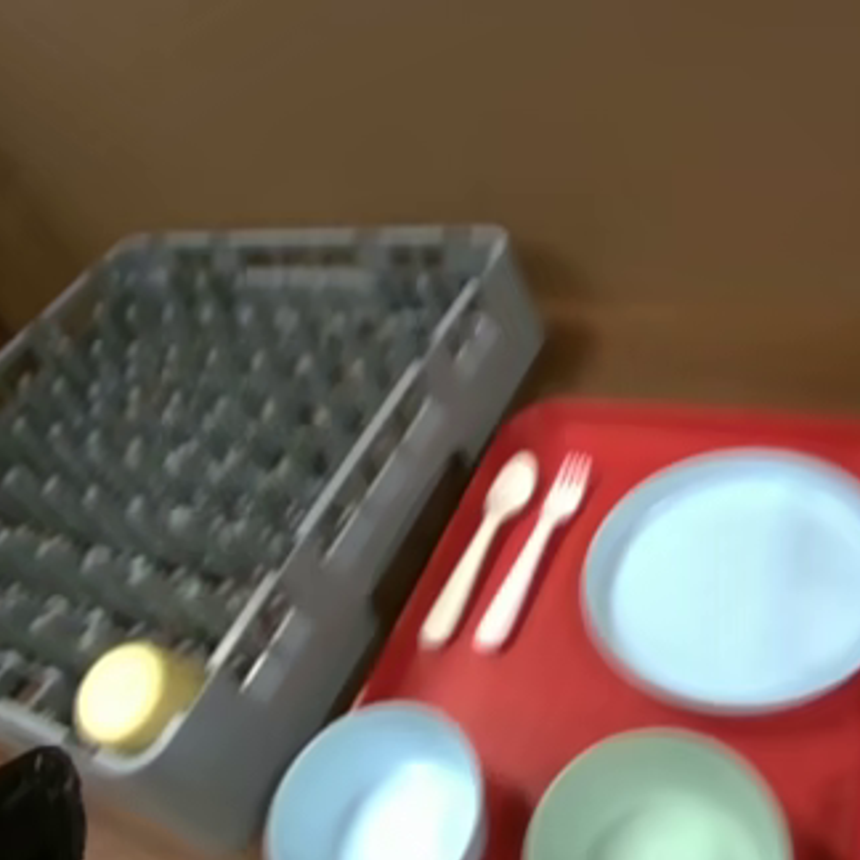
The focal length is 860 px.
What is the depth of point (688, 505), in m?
0.57
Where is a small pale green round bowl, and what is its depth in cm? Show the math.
Location: (656, 837)
Edge pixels: (526, 842), (789, 842)
Apparent size = 789 − 526 = 263 px
Real size ≈ 12.1 cm
Distance = focal length × real size / apparent size = 860 × 12.1 / 263 = 39.6 cm
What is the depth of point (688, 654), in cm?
50.0
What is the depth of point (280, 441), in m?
0.72
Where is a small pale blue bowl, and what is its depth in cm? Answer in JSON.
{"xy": [375, 821], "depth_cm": 48.8}
